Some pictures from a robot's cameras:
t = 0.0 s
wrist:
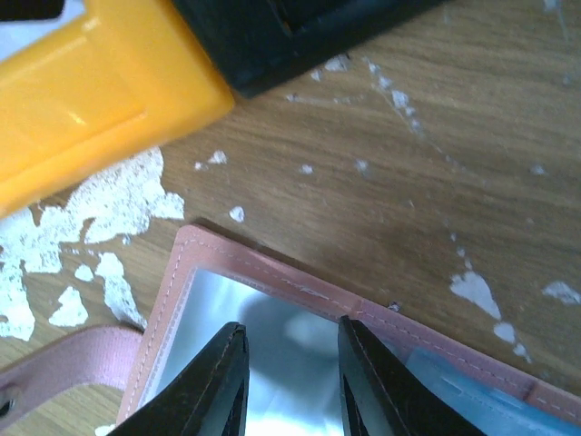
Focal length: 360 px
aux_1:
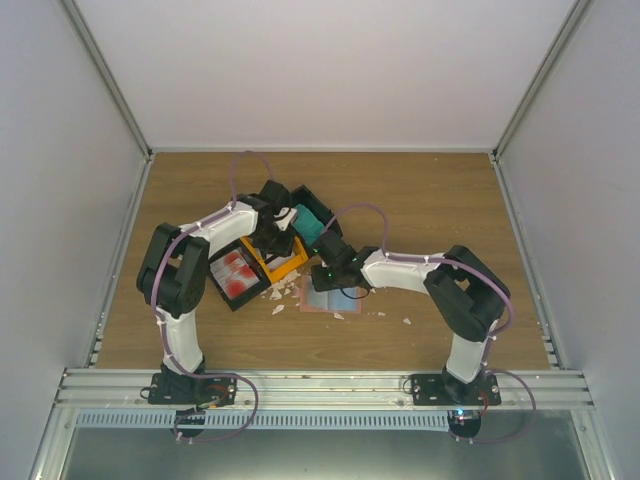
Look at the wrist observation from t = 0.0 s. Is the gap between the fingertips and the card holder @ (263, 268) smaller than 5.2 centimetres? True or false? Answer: true
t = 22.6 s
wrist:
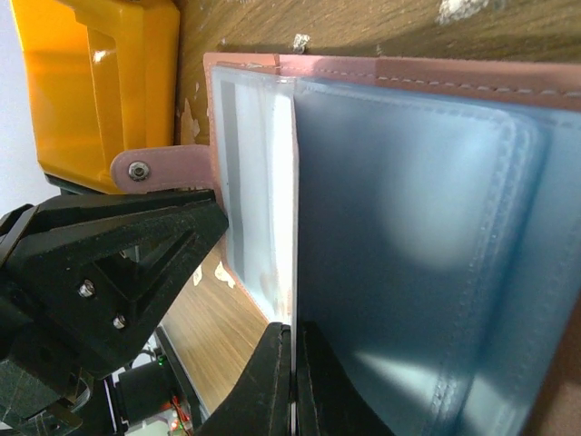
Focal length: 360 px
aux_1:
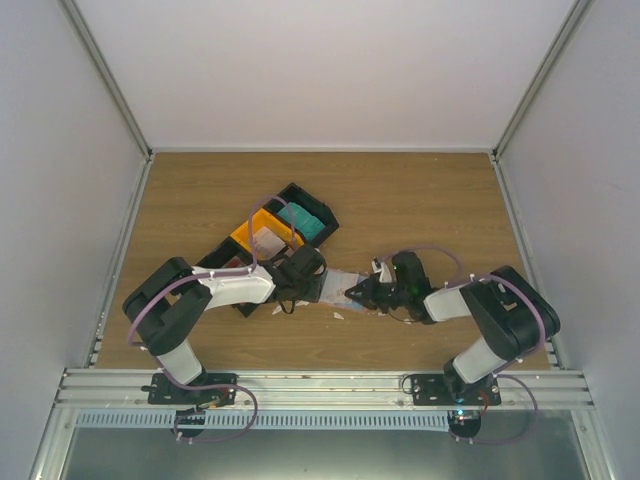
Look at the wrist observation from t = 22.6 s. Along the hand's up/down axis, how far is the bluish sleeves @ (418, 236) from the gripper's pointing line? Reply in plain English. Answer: 3.6 centimetres up.
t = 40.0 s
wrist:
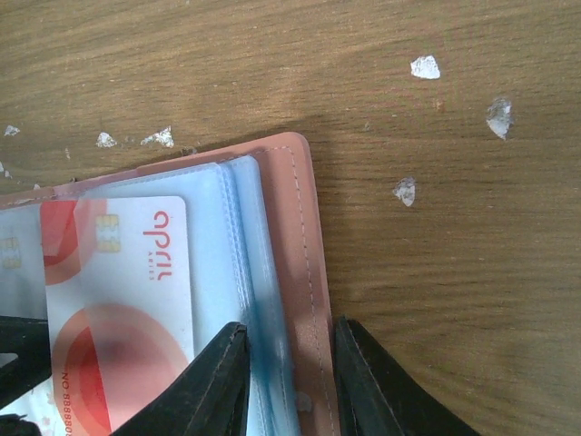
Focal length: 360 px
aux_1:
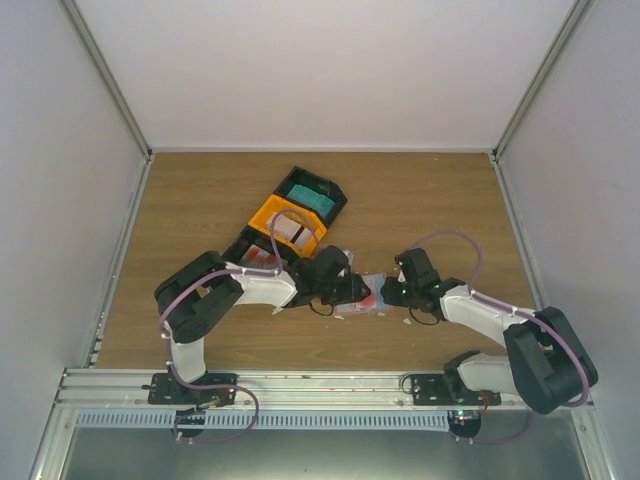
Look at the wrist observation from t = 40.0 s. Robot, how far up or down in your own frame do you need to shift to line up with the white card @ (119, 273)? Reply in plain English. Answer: I'd say 1.2 centimetres up.
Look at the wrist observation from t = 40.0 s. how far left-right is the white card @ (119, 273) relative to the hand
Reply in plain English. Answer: My estimate is 5.1 centimetres left.
